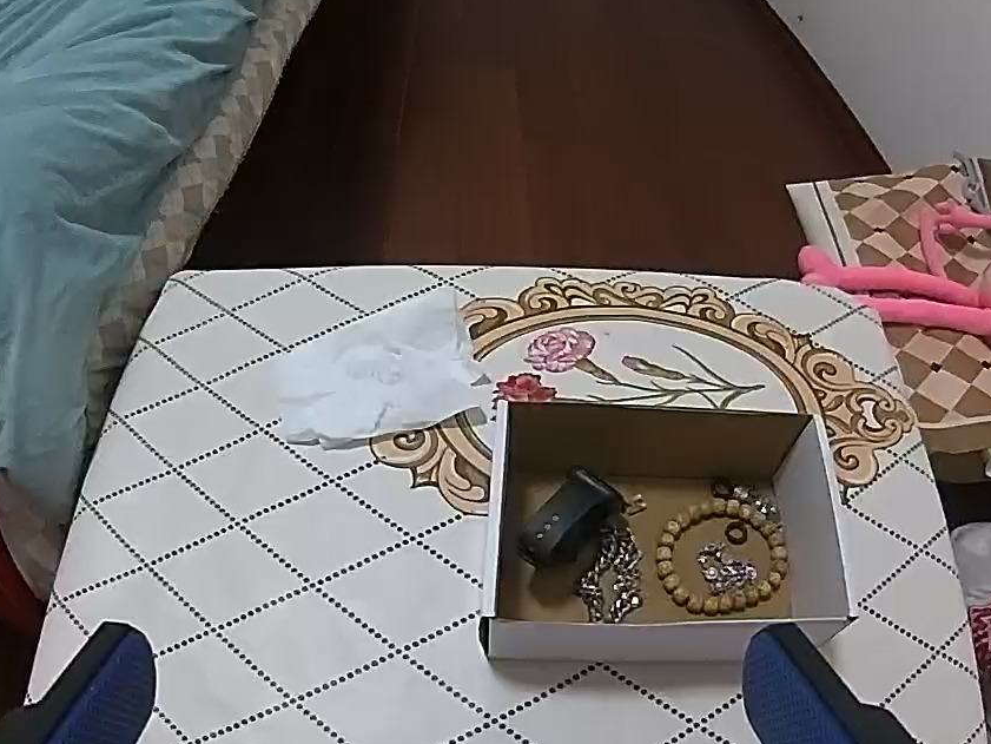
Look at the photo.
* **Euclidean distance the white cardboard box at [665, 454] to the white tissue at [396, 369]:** 7.0 inches.
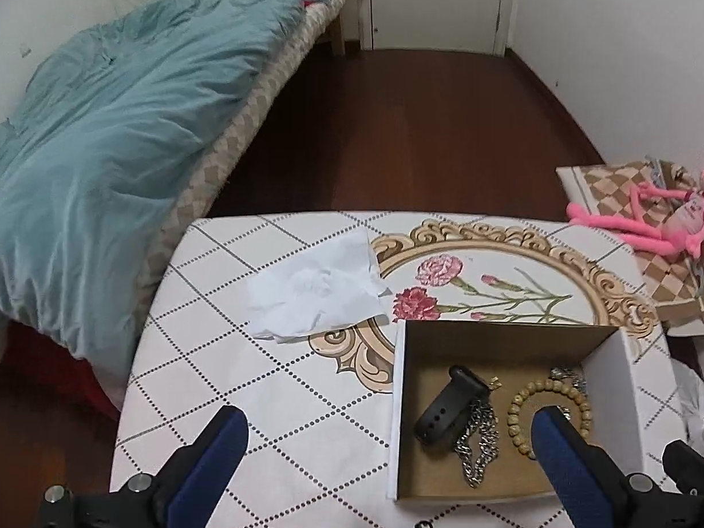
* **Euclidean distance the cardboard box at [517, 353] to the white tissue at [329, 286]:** 6.9 inches.
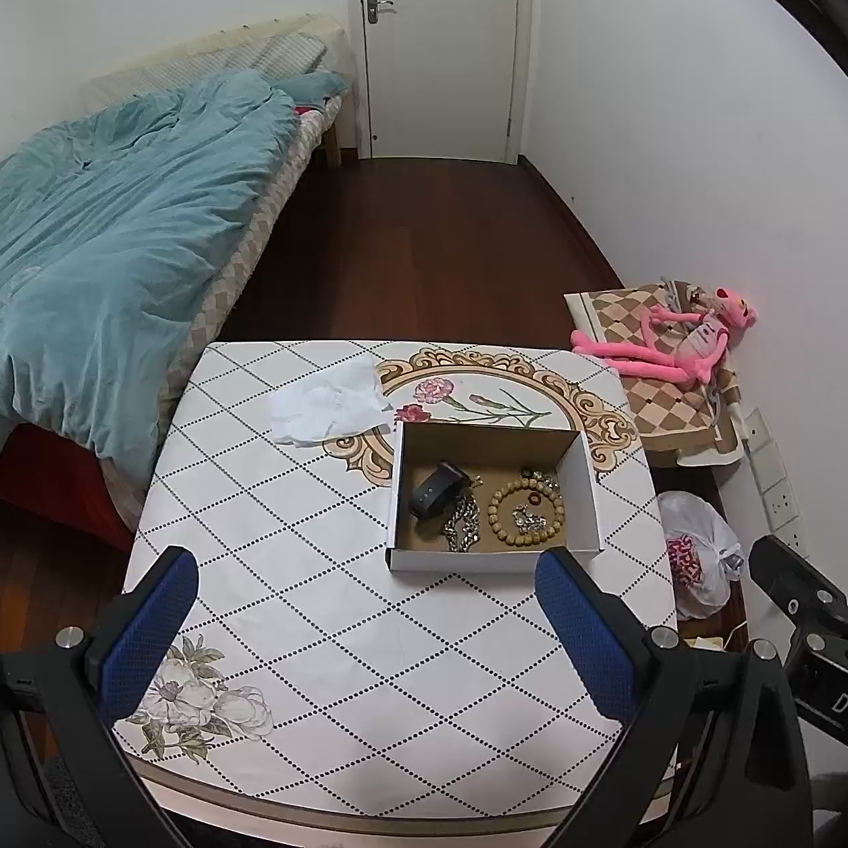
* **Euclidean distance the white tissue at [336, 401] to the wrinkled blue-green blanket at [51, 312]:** 14.2 inches.
